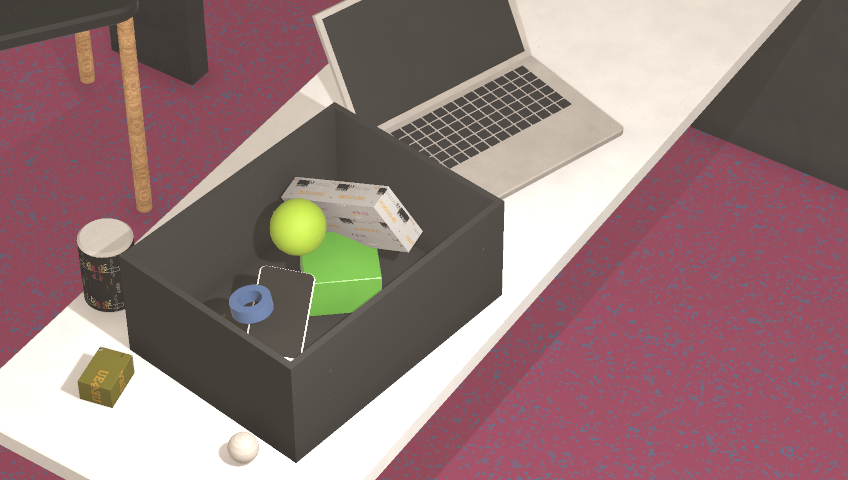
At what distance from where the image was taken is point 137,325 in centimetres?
327.8

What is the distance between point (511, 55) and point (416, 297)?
628 mm

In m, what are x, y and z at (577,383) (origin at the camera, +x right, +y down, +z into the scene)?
(0.254, 0.237, 4.198)

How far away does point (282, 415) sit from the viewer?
314.2 centimetres

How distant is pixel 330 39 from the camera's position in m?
3.567

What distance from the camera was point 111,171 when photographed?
15.032 feet

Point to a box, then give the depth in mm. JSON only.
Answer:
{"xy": [342, 275], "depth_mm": 3338}

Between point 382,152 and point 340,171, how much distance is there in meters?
0.113

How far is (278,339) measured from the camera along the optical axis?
3.240m

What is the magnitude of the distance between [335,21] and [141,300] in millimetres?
561

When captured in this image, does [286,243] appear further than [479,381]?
No

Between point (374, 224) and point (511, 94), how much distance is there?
1.504ft

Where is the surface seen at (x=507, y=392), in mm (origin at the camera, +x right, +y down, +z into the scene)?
(137, 251, 4184)

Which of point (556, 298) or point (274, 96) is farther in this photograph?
point (274, 96)

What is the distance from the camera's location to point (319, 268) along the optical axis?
334.8 centimetres

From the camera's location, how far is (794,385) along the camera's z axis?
4194mm

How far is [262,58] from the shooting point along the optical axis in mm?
4813

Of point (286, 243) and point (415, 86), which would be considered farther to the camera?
point (415, 86)
